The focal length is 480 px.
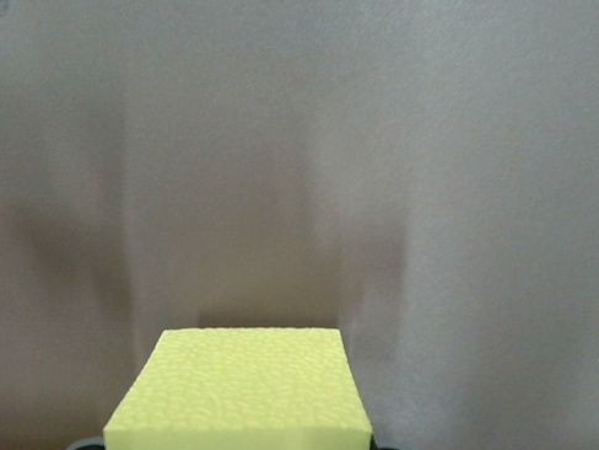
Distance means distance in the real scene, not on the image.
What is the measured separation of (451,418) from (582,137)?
0.348ft

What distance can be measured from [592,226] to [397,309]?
2.73 inches

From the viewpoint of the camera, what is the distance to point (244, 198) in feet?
0.521

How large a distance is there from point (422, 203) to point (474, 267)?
1.13 inches

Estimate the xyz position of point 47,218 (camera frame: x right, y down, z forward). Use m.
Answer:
(-0.087, -0.002, 0.160)

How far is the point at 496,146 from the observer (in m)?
0.156

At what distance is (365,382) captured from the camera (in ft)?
0.558

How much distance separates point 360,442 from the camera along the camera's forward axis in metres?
0.106

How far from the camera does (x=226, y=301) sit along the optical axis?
0.165 metres

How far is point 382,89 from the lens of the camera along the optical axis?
0.503ft

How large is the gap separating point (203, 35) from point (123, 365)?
0.118 metres

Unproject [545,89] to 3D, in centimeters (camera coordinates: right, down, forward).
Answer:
(7.7, -4.2, 15.3)

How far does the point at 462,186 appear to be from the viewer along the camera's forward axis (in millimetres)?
158

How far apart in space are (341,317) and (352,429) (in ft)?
0.204

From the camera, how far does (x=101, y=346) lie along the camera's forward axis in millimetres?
168

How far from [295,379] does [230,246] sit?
0.056 metres

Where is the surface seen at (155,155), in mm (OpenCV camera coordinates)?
(-48, -23, 157)

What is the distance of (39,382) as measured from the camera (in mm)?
171
